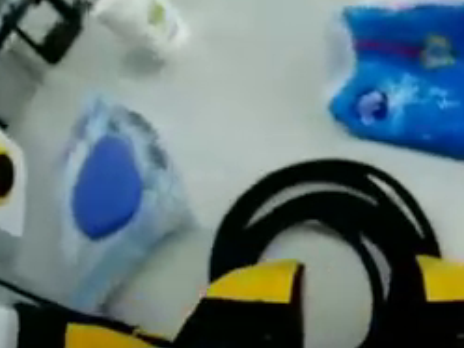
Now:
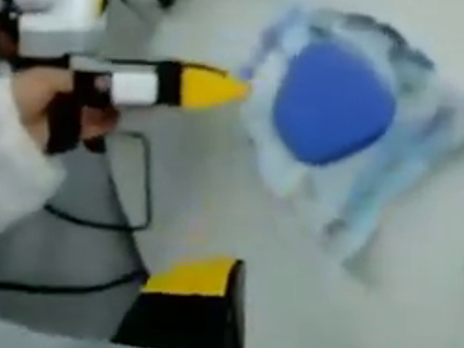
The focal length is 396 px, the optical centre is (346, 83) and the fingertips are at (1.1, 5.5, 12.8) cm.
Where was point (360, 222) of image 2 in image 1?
[97, 291]
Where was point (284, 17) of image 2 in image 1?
[92, 109]
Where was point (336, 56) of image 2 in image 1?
[117, 149]
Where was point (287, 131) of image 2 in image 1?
[78, 207]
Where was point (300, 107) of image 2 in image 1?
[88, 188]
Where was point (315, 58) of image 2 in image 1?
[105, 148]
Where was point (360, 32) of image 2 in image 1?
[135, 129]
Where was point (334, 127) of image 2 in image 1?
[101, 209]
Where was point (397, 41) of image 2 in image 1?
[153, 141]
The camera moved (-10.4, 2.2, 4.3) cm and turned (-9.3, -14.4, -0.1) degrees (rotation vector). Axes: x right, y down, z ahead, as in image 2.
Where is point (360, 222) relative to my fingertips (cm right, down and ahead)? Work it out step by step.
Match in image 1: (97, 291)
Lens distortion: too large to triangulate
Estimated depth ≈ 20.1 cm
Right of the camera ≈ 0.7 cm
Down from the camera ≈ 7.4 cm
From the fingertips = (right, down, depth) − fingertips = (0.7, 7.4, 20.1) − (1.1, 5.5, 12.8) = (-0.4, 1.9, 7.3) cm
Between the fingers? no
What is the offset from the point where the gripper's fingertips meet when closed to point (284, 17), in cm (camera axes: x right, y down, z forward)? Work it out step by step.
Match in image 1: (92, 109)
Lens distortion: too large to triangulate
Estimated depth ≈ 33.0 cm
Right of the camera ≈ -5.3 cm
Down from the camera ≈ -5.6 cm
From the fingertips = (right, down, depth) − fingertips = (-5.3, -5.6, 33.0) − (1.1, 5.5, 12.8) = (-6.4, -11.1, 20.2) cm
Between the fingers? no
